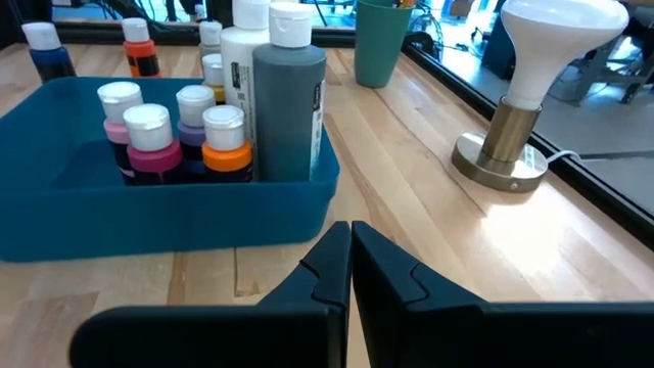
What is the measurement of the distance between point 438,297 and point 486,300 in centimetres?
21.5

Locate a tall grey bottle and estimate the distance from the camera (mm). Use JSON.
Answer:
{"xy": [289, 100], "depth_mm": 216}

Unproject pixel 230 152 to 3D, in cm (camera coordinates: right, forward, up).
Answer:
(-6.3, 22.3, 2.0)

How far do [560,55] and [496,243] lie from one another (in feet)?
0.55

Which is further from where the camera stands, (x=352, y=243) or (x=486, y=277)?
(x=486, y=277)

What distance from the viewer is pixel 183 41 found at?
25.78 inches

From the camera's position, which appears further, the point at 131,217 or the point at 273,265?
the point at 273,265

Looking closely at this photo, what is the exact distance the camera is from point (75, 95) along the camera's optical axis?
32.9 centimetres

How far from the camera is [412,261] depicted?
0.249ft

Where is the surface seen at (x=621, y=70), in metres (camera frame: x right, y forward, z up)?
(2.892, 3.200, 1.094)

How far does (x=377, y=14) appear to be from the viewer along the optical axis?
1.545ft

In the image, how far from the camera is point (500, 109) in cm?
34.1

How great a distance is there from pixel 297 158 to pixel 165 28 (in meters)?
0.57

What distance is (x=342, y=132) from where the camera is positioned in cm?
42.1

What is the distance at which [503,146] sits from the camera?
349 mm

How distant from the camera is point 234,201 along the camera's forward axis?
0.22 m

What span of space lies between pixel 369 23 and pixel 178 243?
15.95 inches

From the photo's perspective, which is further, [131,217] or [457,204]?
[457,204]
